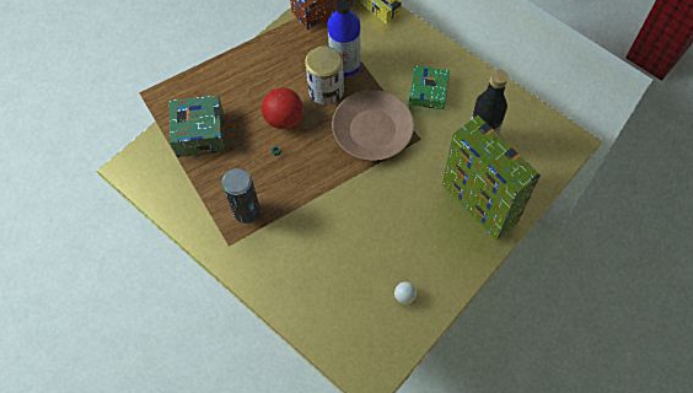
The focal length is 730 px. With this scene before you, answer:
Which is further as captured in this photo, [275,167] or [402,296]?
[275,167]

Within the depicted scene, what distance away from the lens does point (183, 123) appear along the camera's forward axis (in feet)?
4.710

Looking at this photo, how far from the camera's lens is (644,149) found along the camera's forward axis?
2.179 metres

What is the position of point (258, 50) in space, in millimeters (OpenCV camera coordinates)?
(-191, -317, 1582)

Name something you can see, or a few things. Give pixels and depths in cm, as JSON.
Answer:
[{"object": "can", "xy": [324, 75], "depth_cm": 142.1}, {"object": "plate", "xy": [372, 124], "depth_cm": 149.1}]

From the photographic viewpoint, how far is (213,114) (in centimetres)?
144.3

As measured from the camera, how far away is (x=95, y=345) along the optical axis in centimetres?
195.9

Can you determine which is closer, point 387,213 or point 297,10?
point 387,213

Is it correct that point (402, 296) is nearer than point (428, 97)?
Yes

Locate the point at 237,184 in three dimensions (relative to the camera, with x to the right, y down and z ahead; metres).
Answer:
(-0.191, -0.021, 1.291)

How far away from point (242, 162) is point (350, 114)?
24.1 centimetres

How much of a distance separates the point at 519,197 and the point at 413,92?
377mm

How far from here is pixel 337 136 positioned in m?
1.460

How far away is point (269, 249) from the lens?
1382mm

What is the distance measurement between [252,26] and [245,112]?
3.221 feet

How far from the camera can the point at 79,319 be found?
1991 mm

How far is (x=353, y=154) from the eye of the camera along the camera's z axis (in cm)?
144.0

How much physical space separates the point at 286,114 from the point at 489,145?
420 millimetres
